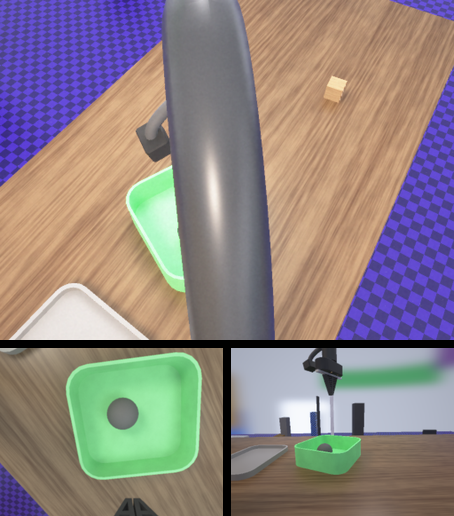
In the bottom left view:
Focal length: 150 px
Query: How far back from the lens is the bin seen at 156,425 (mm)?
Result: 303 millimeters
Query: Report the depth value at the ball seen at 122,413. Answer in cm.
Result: 24.3 centimeters
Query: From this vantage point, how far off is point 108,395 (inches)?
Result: 11.5 inches
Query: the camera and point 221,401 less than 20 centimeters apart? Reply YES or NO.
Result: NO
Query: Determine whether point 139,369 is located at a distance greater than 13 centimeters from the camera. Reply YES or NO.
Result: YES
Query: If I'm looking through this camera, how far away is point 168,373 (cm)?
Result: 28.2 centimeters
